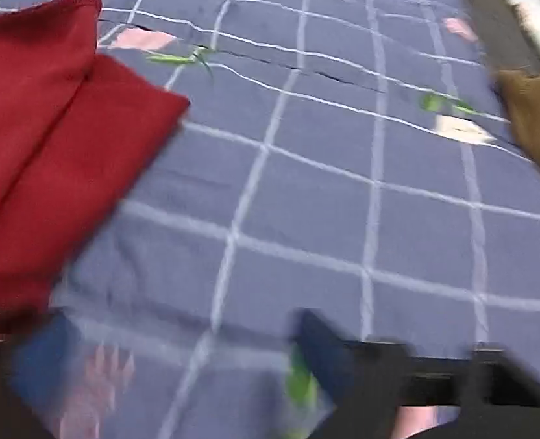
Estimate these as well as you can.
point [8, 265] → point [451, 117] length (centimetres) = 32.3
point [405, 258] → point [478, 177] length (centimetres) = 10.4
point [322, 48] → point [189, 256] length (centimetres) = 23.7
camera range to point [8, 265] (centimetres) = 16.3
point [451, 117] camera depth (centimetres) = 35.7
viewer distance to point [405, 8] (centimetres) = 48.6
